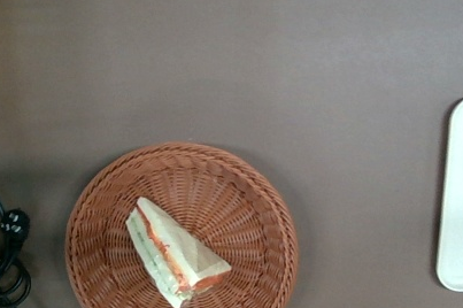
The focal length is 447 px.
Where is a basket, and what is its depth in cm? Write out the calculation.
Location: (259, 298)
Endpoints: (65, 253), (297, 253)
Size in the image = 297 - 65 = 232 px
Actual size ~ 29.3 cm
Depth = focal length * actual size / size in the image = 447 * 29.3 / 232 = 56.5 cm
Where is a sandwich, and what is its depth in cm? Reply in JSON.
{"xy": [175, 254], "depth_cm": 51.1}
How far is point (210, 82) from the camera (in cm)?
56.6
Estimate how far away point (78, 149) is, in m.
0.587
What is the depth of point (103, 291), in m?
0.596
